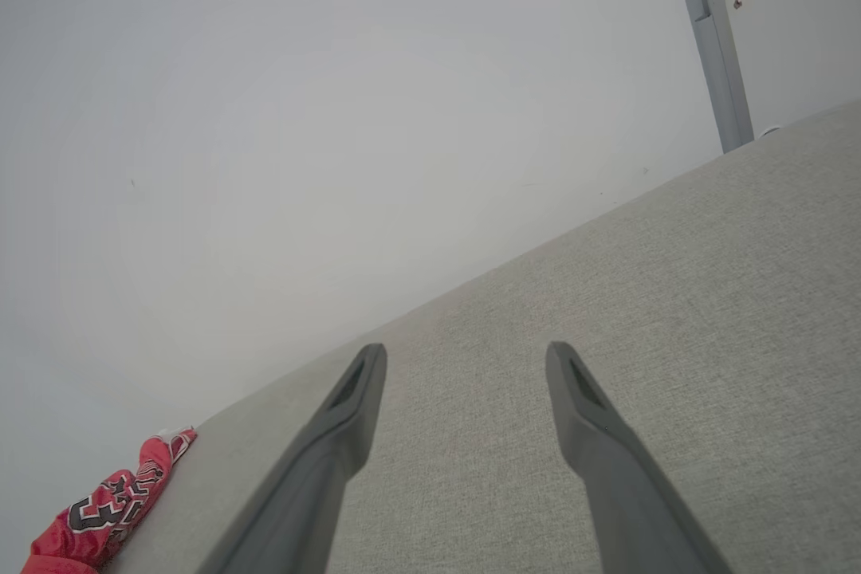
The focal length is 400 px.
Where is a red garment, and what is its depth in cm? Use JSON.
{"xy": [80, 540], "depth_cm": 41.0}
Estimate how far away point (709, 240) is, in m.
0.295
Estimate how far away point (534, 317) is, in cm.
33.0
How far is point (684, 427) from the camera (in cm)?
20.0
